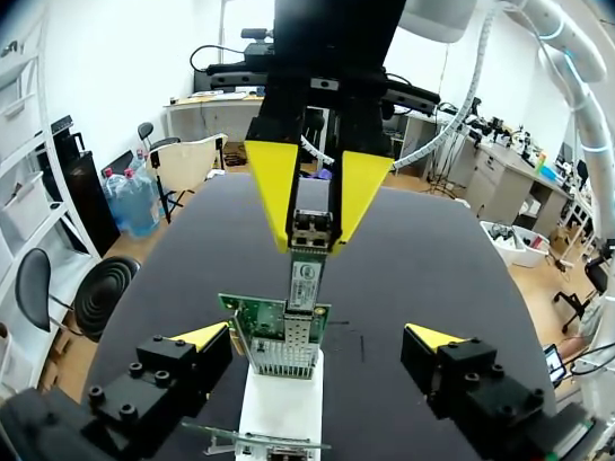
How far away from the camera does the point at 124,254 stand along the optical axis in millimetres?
1318

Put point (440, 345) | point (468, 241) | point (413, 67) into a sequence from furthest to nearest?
point (413, 67) > point (468, 241) > point (440, 345)

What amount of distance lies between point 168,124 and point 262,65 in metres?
2.78

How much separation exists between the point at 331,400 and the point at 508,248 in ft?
5.99

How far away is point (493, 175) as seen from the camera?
1.36m

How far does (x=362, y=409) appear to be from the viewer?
19.2 centimetres

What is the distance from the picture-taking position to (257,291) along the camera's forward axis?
31.0cm

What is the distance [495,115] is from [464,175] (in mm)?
1126

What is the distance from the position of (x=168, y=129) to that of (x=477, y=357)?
2.96 metres

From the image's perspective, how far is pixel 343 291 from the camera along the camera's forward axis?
31.9 centimetres

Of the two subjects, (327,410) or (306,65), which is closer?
(306,65)

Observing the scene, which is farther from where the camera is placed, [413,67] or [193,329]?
[413,67]

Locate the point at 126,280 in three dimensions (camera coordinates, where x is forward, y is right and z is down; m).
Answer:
(0.558, -0.552, 0.143)

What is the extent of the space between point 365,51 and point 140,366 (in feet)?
0.65

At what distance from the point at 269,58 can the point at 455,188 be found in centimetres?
259.4

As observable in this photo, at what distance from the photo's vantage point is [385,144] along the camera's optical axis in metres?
0.12

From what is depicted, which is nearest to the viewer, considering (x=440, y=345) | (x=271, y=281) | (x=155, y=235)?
(x=440, y=345)

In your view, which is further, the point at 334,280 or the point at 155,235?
the point at 155,235

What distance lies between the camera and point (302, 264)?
4.29 inches

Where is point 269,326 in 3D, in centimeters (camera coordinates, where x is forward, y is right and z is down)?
(14.7, -2.6, 6.3)

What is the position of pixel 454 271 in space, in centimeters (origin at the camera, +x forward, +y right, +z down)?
(35.6, 25.7, 6.9)

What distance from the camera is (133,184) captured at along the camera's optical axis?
1.27 m

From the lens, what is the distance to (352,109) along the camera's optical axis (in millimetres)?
130
